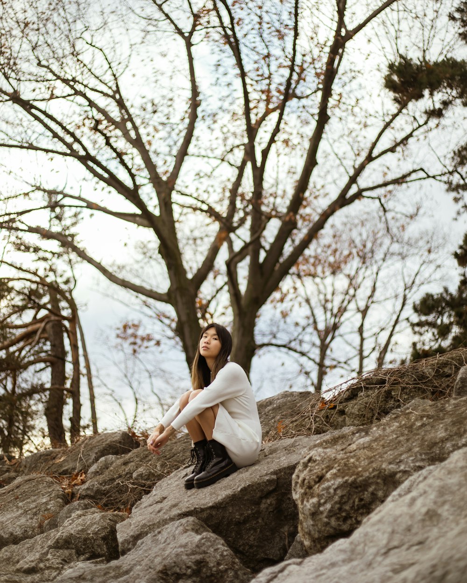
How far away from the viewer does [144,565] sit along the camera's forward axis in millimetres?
3777

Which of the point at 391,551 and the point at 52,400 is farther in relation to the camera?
the point at 52,400

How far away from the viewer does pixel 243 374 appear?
5395 millimetres

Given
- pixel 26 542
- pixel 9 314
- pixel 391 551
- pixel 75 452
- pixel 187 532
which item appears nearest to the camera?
pixel 391 551

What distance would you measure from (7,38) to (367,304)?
12.5m

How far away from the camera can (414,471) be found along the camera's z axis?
3.43 meters

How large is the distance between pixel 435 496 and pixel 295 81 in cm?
910

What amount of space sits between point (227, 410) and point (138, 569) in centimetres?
187

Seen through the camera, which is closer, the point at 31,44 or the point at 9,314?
the point at 31,44

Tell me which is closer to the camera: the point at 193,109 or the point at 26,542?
the point at 26,542

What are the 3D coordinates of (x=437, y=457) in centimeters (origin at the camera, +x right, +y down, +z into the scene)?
(116, 94, 348)

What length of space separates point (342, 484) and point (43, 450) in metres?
8.13

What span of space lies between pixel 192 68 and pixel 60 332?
7.32m

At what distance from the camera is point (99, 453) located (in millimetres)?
8734

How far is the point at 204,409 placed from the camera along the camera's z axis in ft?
17.1

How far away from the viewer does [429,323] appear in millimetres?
11305

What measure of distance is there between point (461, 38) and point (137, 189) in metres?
6.20

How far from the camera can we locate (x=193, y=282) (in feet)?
37.6

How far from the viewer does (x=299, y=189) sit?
10875mm

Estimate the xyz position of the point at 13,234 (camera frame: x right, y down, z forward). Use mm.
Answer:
(-4202, -1085, 11711)

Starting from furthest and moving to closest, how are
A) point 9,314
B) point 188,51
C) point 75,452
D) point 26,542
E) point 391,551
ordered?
point 9,314
point 188,51
point 75,452
point 26,542
point 391,551

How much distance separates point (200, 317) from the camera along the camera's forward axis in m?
14.6

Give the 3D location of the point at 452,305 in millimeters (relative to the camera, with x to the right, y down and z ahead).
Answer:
(3927, 256, 10992)
